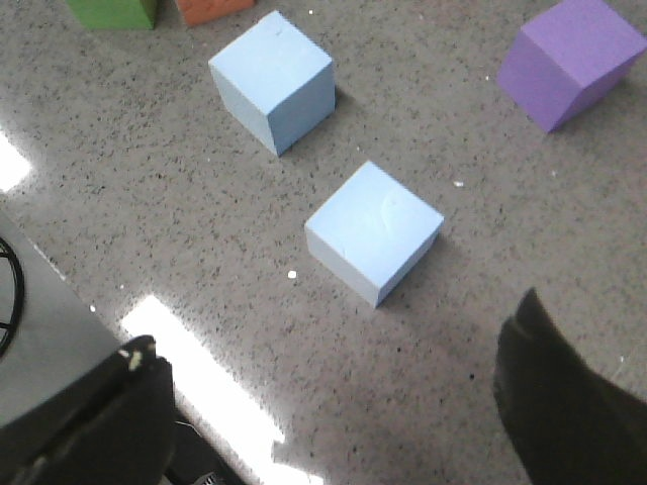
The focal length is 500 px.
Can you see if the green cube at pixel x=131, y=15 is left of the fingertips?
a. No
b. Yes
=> b. Yes
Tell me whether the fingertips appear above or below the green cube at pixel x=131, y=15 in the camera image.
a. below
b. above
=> a. below
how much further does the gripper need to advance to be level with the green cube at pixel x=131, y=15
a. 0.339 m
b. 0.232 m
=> a. 0.339 m
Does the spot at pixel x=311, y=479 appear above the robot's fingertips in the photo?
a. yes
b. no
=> b. no
